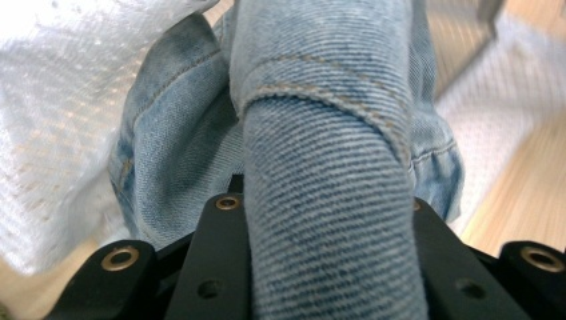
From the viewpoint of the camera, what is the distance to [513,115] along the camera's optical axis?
23.9cm

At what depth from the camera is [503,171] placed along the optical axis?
0.218 m

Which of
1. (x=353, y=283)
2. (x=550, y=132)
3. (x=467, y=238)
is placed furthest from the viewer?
(x=550, y=132)

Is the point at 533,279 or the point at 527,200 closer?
the point at 533,279

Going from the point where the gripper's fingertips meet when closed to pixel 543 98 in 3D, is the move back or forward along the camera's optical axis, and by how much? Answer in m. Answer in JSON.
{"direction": "forward", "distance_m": 0.136}

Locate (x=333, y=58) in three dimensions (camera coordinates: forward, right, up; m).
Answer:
(0.064, 0.011, 0.023)

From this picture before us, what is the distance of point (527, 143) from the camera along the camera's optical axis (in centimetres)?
23.0

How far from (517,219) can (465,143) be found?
64 mm

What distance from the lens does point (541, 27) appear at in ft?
0.930

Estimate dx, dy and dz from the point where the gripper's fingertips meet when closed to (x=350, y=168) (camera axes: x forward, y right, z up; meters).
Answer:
(-0.058, 0.003, 0.006)

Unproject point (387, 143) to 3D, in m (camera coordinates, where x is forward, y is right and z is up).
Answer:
(0.060, 0.022, 0.004)

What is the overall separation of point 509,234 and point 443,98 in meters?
0.113

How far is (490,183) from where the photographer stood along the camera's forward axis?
21.3 centimetres

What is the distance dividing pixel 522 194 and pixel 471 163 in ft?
0.136

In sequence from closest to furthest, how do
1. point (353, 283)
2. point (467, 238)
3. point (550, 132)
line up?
1. point (353, 283)
2. point (467, 238)
3. point (550, 132)

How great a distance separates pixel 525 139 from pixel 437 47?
0.107 metres

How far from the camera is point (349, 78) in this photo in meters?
0.063

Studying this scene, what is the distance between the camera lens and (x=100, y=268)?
0.203 ft

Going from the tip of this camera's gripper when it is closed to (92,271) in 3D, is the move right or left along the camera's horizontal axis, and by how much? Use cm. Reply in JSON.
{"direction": "left", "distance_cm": 5.0}

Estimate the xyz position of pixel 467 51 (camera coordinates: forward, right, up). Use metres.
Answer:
(0.262, 0.169, 0.100)

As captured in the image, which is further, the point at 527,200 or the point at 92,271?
the point at 527,200

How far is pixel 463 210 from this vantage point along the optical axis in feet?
0.663

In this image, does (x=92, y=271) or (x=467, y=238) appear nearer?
(x=92, y=271)

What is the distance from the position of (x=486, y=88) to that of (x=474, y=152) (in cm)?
6.8

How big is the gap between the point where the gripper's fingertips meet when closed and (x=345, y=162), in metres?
0.059

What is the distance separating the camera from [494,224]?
201 millimetres

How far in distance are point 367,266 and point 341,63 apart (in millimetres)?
42
